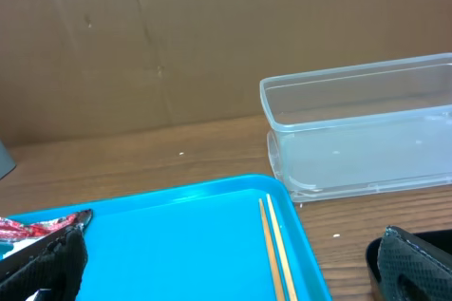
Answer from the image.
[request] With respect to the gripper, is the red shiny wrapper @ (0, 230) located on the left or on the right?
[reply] I'd say left.
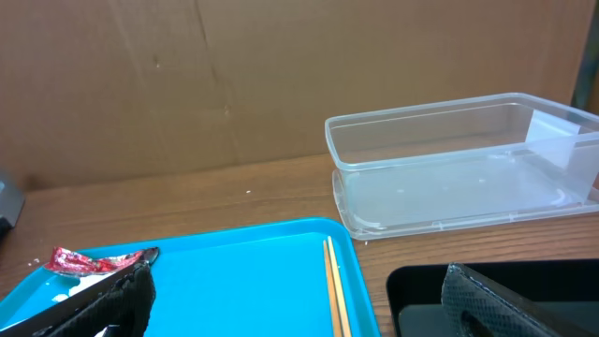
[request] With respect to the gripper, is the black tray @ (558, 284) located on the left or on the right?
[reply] I'd say right.
